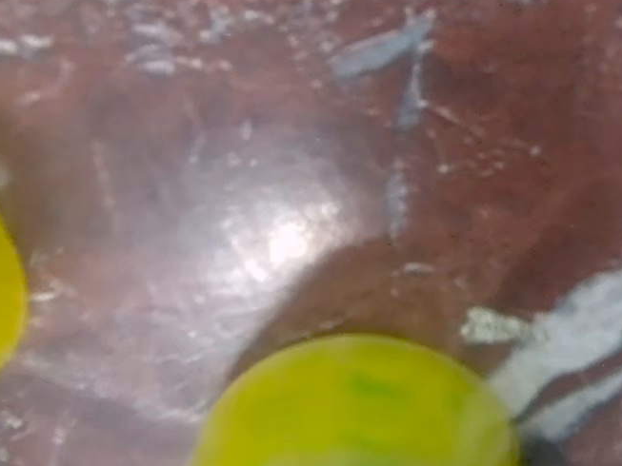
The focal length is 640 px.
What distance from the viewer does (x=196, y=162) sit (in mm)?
87

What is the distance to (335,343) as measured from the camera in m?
0.095

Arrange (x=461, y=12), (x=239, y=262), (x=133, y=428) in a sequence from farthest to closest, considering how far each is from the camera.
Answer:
(x=133, y=428) > (x=239, y=262) > (x=461, y=12)

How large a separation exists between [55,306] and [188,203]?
28mm

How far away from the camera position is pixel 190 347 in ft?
0.341

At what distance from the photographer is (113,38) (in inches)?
3.19

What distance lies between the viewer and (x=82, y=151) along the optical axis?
0.091 meters

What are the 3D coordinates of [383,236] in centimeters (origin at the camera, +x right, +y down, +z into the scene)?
(1.0, 0.0, 8.6)

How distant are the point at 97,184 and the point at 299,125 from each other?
29 mm

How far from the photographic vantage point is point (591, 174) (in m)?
0.073

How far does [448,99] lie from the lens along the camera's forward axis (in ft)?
0.241

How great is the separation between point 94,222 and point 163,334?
1.9cm

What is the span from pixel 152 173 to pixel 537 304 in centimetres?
5.3

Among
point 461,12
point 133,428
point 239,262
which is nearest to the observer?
point 461,12

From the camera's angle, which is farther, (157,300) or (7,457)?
(7,457)

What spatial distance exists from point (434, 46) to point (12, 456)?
0.096 metres

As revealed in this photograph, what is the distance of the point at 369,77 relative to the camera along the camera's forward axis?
0.075 m

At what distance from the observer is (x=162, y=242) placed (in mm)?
95

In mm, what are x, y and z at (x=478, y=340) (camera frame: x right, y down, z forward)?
(24, 14, 91)

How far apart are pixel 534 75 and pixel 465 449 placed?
0.047 meters

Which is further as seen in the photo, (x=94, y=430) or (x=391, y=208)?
(x=94, y=430)

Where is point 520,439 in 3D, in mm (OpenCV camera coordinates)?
(32, 29, 99)

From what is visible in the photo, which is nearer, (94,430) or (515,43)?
(515,43)
